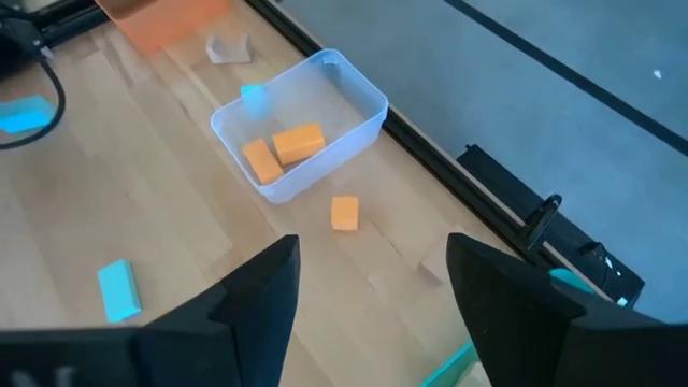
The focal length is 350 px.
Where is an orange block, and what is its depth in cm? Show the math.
Position in the image: (299, 143)
Opposite edges: (277, 150), (323, 135)
Apparent size = sqrt((323 - 277)^2 + (150 - 135)^2) = 48 px
Actual size: about 6.1 cm
Depth = focal length * actual size / apparent size = 350 * 6.1 / 48 = 44.5 cm
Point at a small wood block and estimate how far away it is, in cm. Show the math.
Position in the image: (345, 203)
Opposite edges: (345, 197), (345, 230)
Apparent size = 230 - 197 = 33 px
Actual size: about 3.8 cm
Depth = focal length * actual size / apparent size = 350 * 3.8 / 33 = 40.3 cm
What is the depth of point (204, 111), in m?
0.506
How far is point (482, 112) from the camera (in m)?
1.452
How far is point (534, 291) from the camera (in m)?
0.067
